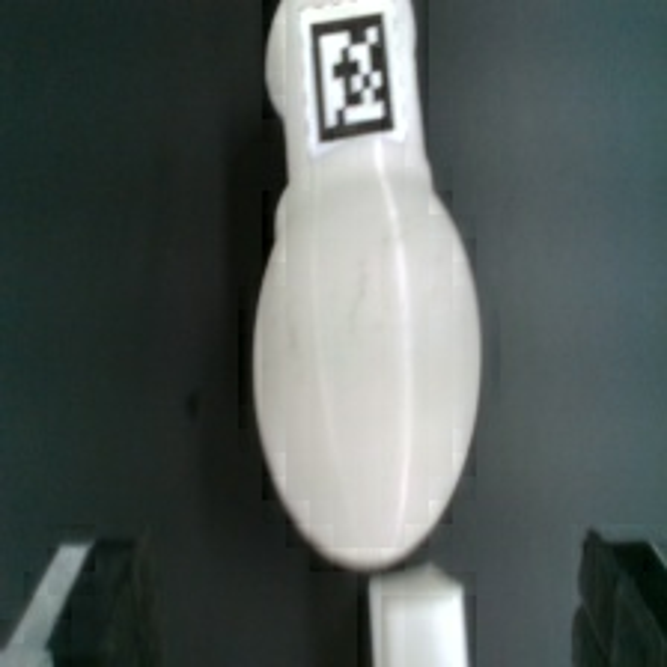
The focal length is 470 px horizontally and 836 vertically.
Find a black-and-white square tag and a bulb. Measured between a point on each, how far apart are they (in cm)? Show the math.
Black-and-white square tag: pixel (349, 66), depth ~ 12.2 cm
Bulb: pixel (367, 329), depth ~ 10.4 cm
Difference in the image plane ~ 3.8 cm
Depth difference = 12.2 - 10.4 = 1.8 cm
Straight-line distance = sqrt(difference in the image plane**2 + depth difference**2) = sqrt(3.8**2 + 1.8**2) = 4.2 cm
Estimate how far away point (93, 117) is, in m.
0.158
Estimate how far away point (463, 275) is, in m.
0.113
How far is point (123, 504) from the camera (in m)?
0.148
